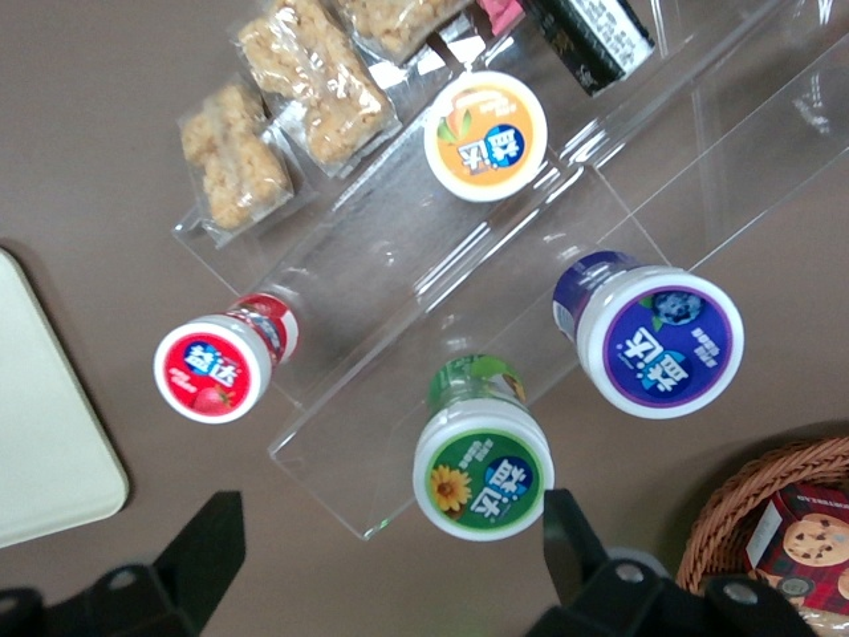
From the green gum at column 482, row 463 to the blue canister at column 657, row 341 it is 7.8 centimetres.
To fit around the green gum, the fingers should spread 5.2 centimetres.
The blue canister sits 18.0 centimetres from the camera.
